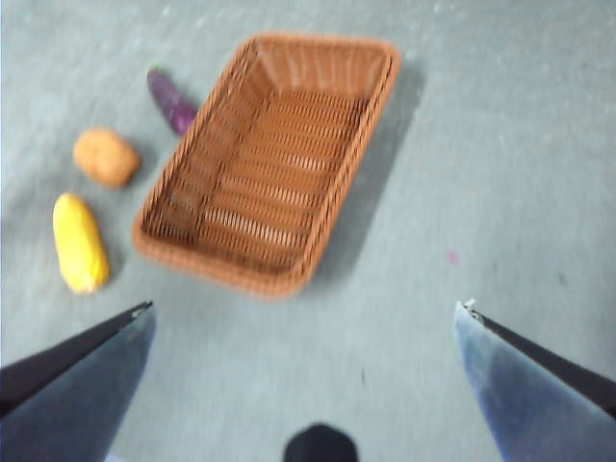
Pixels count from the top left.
Would a small pan to the left move the potato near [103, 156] closer to the edge of the picture?
no
Starting from the middle of the photo, should the arm slide right or left to touch the potato?
left
Pushing the eggplant from its right side in the image, would it travel toward the middle or the edge of the photo?
the edge
